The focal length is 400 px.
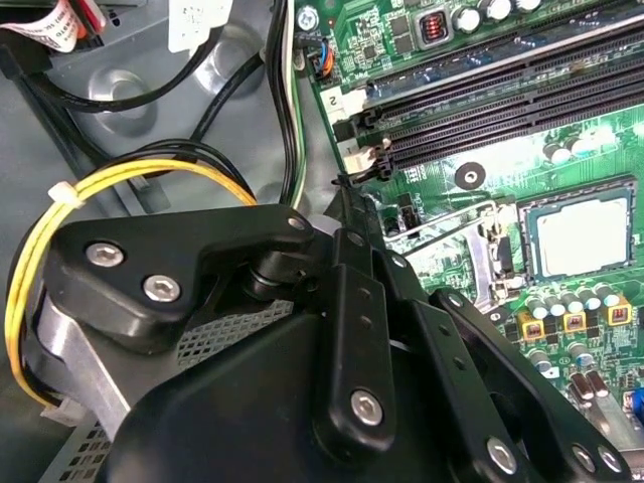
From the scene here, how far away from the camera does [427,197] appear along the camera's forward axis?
16.6 centimetres

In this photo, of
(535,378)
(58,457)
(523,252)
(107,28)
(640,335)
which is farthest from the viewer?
(640,335)

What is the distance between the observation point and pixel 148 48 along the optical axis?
0.158m

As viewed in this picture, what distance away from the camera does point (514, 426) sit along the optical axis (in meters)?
0.095

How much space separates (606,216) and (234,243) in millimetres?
146

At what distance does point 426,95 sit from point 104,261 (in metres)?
0.117

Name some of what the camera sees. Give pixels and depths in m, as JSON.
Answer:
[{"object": "cpu", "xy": [582, 238], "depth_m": 0.160}]

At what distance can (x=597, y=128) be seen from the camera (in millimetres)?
146

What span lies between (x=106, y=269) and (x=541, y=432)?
0.095m

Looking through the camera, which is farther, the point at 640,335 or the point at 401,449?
the point at 640,335

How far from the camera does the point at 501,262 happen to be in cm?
17.2

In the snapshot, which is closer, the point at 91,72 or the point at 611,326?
the point at 91,72

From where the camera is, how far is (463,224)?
6.49 inches

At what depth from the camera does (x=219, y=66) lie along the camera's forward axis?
16.0cm

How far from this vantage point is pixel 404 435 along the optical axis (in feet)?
0.229

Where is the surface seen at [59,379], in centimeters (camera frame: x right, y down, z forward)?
(-5.3, 2.8, 7.9)

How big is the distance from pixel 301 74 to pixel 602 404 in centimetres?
22.1

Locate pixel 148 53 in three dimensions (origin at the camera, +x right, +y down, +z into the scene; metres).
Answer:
(-0.070, -0.075, 0.159)
